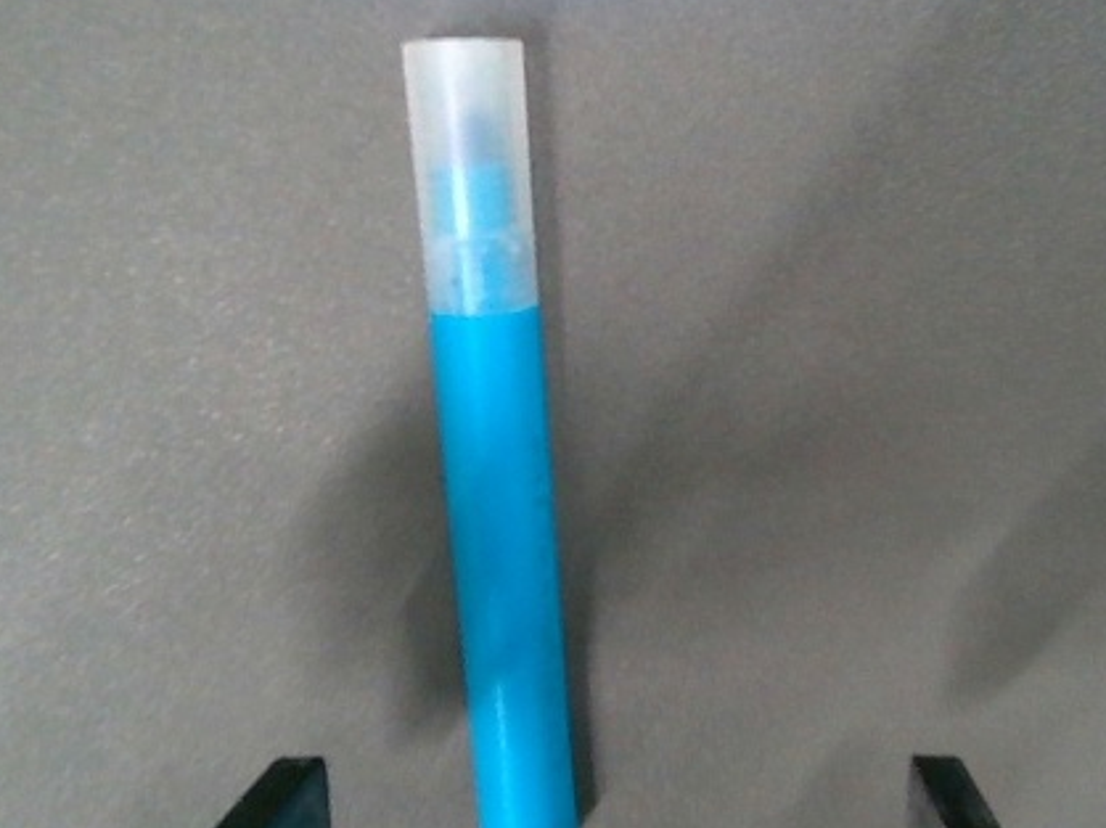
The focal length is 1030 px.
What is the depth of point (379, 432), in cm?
15.2
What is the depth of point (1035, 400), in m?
0.159
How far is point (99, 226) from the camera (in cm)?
13.9
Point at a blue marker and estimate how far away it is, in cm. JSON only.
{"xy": [461, 80], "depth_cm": 12.9}
